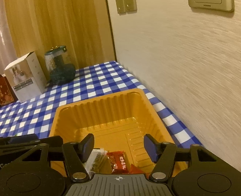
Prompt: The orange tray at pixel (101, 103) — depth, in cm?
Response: 31.7 cm.

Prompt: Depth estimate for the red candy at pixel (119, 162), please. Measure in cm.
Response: 22.2 cm.

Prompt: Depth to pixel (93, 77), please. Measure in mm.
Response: 576 mm.

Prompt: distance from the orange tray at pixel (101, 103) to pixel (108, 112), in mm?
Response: 27 mm.

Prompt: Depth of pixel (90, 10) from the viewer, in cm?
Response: 54.3 cm.

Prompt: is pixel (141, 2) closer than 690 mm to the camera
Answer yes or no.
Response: Yes.

